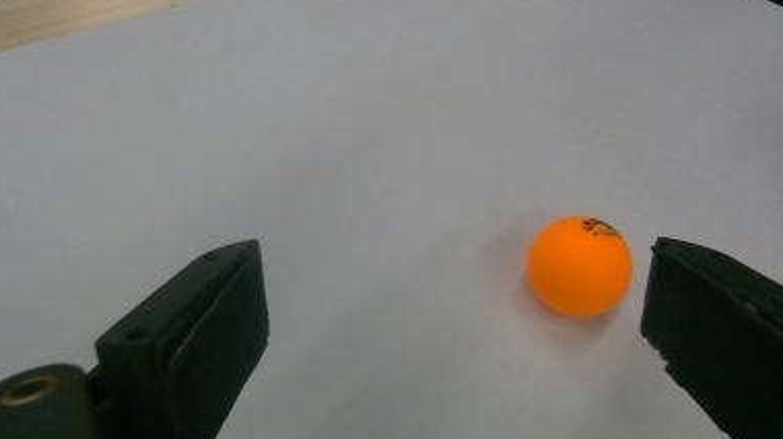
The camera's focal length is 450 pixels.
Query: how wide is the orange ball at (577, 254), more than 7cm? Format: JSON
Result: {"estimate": false}
